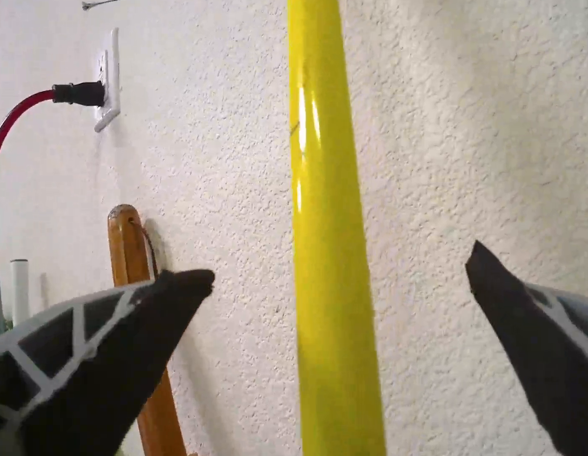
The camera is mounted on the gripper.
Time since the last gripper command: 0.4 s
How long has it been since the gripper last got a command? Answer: It has been 0.4 seconds since the last gripper command.
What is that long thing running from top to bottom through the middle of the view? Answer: A yellow pole
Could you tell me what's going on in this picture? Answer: Two dark gripper fingers reach toward a glossy yellow pole in front of a textured white wall, with a wooden stick and a plugged-in red cord to the left.
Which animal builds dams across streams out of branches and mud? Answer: The beaver
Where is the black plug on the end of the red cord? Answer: The black plug is in the white outlet on the wall.
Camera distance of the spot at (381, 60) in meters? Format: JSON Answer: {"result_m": 0.225}
